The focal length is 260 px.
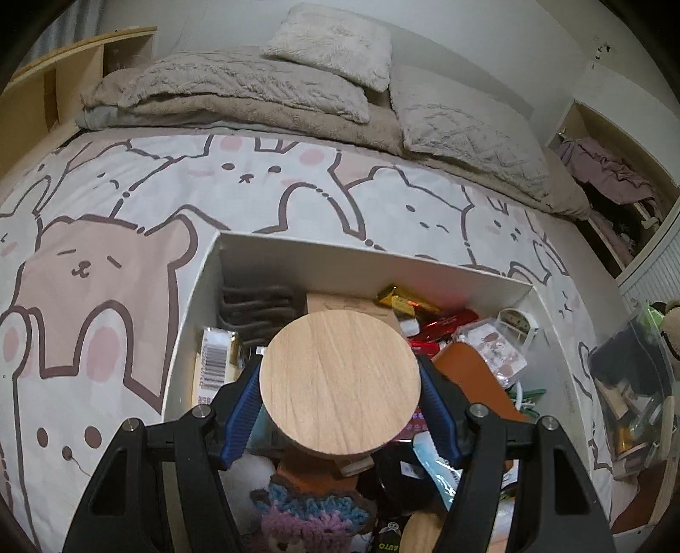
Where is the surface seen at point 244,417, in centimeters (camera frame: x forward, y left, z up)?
(8.2, 3.4, -4.5)

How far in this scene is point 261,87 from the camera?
46.2cm

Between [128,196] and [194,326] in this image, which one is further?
[128,196]

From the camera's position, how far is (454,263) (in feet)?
1.303

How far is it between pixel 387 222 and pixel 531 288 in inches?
9.68

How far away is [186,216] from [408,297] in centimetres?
30.2

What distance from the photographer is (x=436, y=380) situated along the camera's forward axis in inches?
3.60

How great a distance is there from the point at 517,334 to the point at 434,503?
0.621 feet

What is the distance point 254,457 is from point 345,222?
0.326 metres

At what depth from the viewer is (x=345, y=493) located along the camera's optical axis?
8.1 cm

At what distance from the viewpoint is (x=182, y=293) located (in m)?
0.243

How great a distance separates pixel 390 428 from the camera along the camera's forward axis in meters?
0.084

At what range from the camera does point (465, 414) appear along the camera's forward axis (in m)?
0.071

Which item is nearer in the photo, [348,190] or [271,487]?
[271,487]

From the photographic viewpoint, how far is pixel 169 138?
40.2cm

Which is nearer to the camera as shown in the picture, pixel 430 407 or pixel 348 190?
pixel 430 407

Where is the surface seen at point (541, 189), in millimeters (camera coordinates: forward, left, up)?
(693, -761, 379)

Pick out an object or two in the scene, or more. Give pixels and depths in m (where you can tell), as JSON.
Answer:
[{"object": "open closet", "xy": [612, 187]}, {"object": "white box", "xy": [323, 255], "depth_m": 0.179}, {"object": "barcode packet", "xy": [215, 362], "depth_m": 0.126}, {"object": "bear-print bedspread", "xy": [106, 264]}, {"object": "round wooden disc", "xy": [340, 379], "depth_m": 0.095}]
